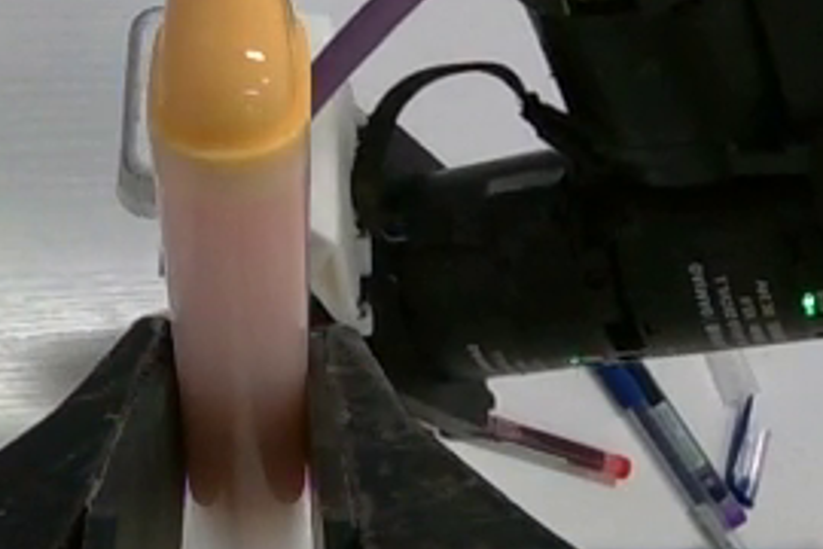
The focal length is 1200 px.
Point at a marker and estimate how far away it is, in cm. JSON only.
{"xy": [230, 105], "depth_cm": 10.0}
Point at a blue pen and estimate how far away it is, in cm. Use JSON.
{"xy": [684, 455], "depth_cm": 48.4}
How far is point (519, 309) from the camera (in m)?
0.29
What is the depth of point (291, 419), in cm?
10.7
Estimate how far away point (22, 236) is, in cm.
41.6
